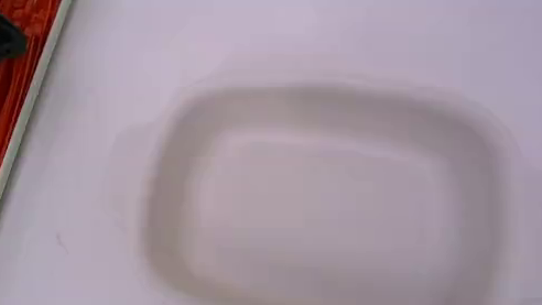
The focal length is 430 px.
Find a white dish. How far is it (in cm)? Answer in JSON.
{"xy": [331, 219], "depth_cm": 25.7}
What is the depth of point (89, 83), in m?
0.331
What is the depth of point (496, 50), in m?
0.268
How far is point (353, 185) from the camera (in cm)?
26.0
